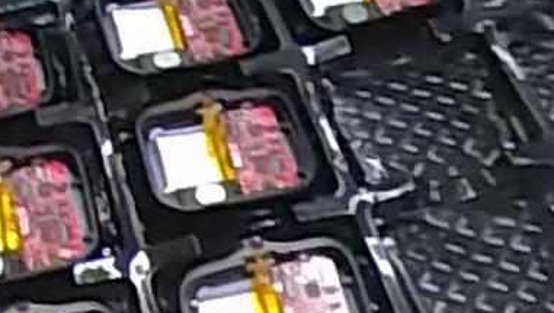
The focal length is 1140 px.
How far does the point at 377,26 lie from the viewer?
1.035 feet

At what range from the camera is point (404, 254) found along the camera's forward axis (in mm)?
277

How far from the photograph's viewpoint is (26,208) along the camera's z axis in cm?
28.3

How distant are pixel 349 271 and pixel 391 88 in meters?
0.064

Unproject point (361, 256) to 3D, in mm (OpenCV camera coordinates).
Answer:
(20, 24, 268)

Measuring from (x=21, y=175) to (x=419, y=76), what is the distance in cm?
11.0

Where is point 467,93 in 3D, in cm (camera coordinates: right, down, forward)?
(5.1, -1.7, 30.9)

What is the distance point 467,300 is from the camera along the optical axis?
27.1 centimetres

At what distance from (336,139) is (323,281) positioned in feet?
0.158

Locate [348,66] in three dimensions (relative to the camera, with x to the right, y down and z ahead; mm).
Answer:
(19, -25, 311)

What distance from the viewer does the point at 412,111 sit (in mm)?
304

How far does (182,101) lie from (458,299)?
0.287ft

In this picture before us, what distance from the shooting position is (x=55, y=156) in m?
0.289

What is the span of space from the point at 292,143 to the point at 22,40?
0.272ft

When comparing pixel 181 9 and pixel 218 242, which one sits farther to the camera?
pixel 181 9

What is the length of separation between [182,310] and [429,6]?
11.4 cm

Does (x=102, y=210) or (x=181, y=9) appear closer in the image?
(x=102, y=210)

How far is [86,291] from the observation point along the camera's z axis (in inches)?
10.42

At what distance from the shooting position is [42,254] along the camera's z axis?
27.8 centimetres

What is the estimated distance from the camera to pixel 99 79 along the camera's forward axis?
0.304 m

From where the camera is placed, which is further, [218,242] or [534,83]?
[534,83]
